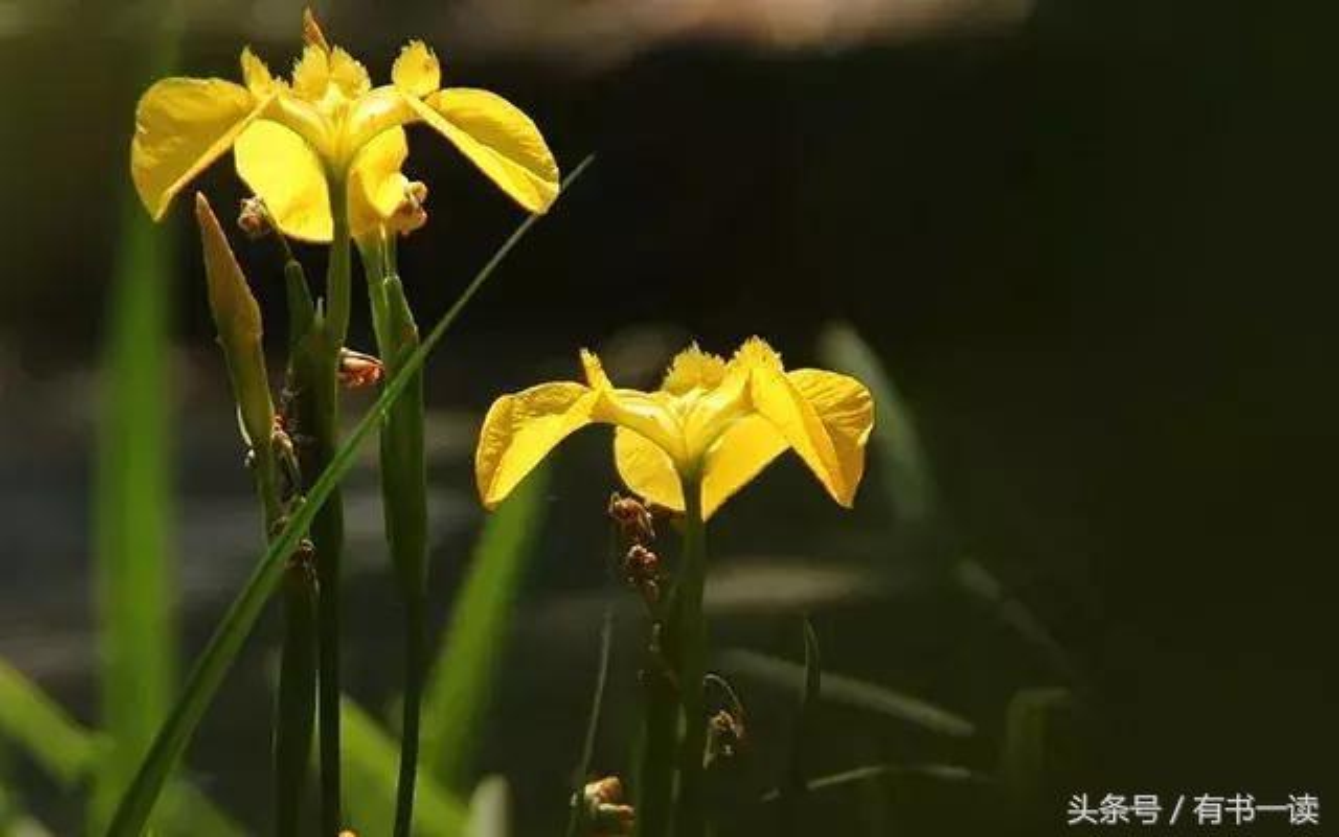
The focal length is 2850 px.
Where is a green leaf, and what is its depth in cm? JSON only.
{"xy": [478, 635], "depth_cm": 73.5}
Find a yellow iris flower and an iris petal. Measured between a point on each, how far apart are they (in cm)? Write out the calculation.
Yellow iris flower: at (331, 139), depth ≈ 56.6 cm
Iris petal: at (494, 143), depth ≈ 57.9 cm
Difference in the image plane ≈ 3.2 cm
Depth difference = 57.9 − 56.6 = 1.3 cm
Straight-line distance = √(difference in the image plane² + depth difference²) = √(3.2² + 1.3²) = 3.5 cm
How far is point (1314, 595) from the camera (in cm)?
100.5
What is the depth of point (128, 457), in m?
0.59
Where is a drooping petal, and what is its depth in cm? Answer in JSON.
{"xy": [798, 419], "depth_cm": 56.3}
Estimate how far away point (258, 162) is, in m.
0.59
